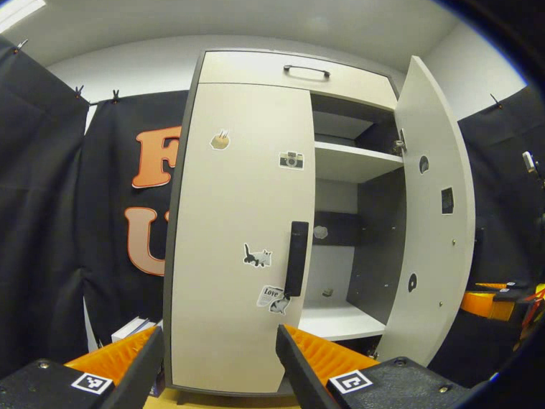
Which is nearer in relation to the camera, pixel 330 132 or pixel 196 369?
pixel 196 369

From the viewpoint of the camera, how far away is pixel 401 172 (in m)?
0.515

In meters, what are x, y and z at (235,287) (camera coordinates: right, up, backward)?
(-0.061, -0.169, -0.385)

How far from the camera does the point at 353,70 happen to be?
1.679 ft

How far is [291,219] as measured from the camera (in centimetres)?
41.6

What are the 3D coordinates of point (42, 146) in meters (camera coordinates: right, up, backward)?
(-0.903, 0.302, -0.545)

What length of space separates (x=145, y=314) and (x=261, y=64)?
1128 mm

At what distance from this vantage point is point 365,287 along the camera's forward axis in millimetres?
621

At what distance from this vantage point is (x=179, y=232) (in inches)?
15.16

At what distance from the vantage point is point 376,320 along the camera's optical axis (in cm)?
51.1

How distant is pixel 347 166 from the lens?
1.875ft

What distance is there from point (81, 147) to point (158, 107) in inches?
17.99

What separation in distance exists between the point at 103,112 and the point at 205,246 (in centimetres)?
110.2

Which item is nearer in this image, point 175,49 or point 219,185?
point 219,185

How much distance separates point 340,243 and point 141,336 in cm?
72.0

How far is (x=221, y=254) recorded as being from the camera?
390 millimetres

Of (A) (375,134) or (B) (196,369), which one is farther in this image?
(A) (375,134)
